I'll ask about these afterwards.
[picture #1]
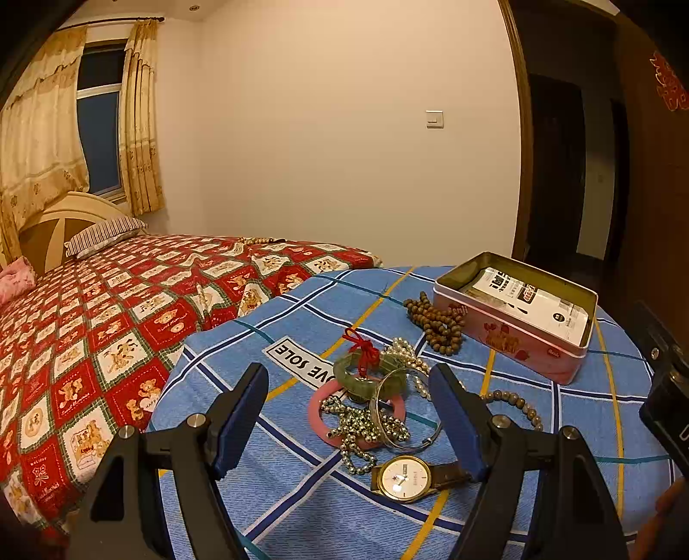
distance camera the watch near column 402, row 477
136 mm

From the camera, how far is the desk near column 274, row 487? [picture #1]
134 mm

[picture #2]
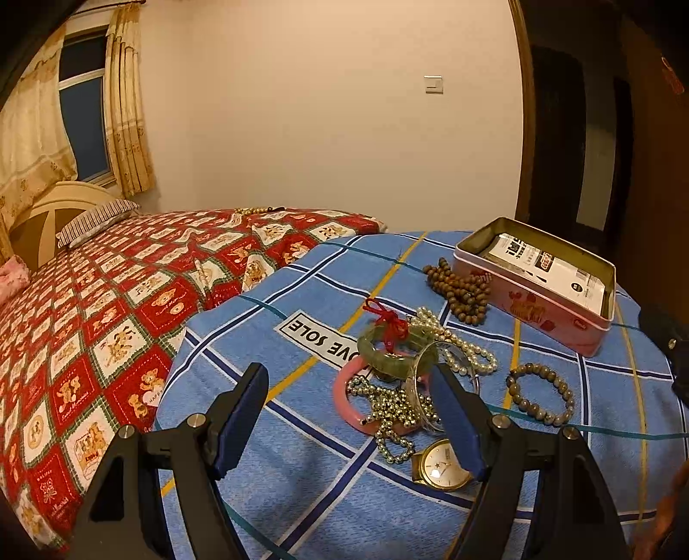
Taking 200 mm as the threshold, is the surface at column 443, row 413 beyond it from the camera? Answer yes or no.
No

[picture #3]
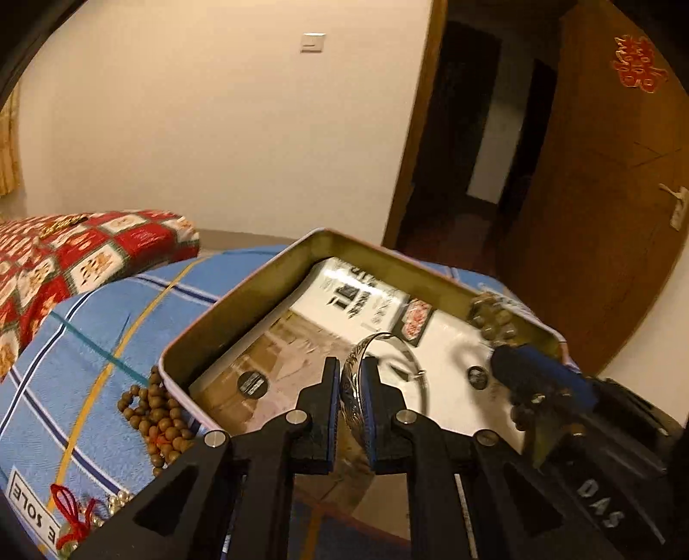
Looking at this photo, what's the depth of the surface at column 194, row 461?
52 mm

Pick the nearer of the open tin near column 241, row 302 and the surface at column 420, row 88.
The open tin near column 241, row 302

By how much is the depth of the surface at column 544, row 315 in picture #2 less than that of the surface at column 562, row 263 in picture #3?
684 mm

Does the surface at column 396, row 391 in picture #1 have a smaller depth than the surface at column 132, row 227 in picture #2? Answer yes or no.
Yes

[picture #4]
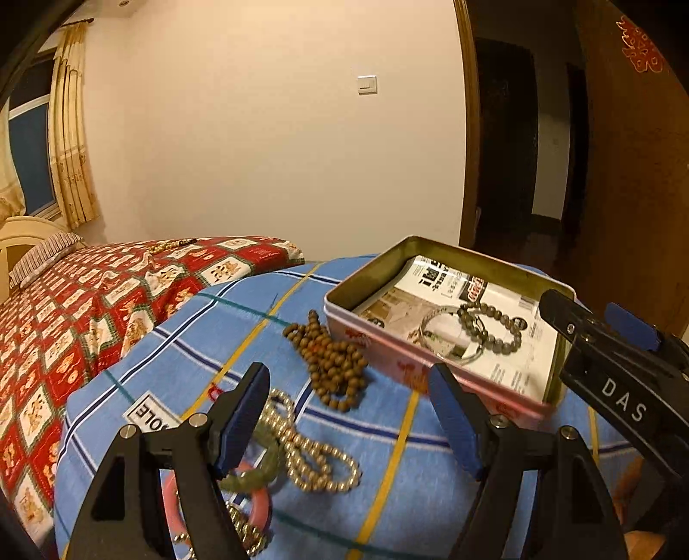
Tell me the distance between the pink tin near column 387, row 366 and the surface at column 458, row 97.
1190 mm

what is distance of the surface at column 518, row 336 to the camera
202 mm

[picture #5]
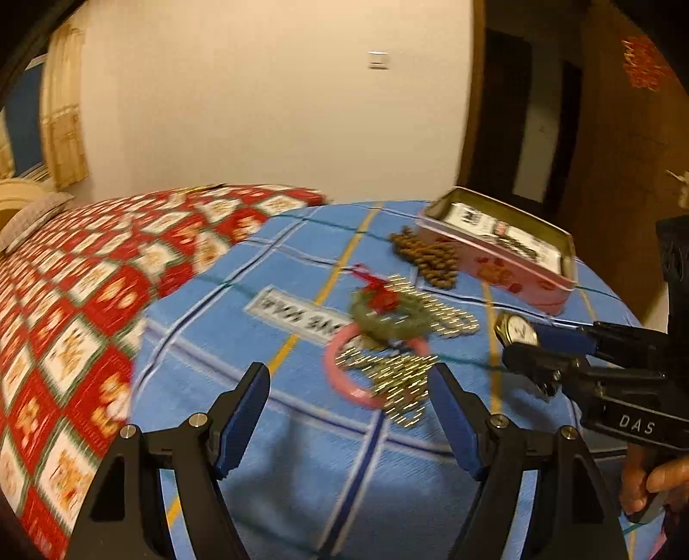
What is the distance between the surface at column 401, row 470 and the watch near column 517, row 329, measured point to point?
114 mm

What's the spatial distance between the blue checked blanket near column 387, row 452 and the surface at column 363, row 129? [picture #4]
1222 mm

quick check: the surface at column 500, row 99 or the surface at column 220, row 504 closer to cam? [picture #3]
The surface at column 220, row 504

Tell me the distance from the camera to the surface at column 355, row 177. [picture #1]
1347 mm

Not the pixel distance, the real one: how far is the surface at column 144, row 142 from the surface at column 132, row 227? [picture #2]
1145 mm

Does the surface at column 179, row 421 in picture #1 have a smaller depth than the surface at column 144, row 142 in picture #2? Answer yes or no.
Yes

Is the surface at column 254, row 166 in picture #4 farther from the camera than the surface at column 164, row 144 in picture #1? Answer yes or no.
No

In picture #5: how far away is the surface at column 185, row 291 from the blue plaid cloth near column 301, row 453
163 mm

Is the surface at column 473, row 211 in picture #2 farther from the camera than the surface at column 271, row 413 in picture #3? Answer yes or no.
Yes

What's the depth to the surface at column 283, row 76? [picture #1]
1185 mm

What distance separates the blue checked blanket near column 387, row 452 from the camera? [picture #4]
146 mm

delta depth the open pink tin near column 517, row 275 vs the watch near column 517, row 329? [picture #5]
85 mm

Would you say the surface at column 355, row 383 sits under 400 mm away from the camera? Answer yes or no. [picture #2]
Yes

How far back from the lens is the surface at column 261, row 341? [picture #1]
261 mm

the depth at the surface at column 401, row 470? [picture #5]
120 mm

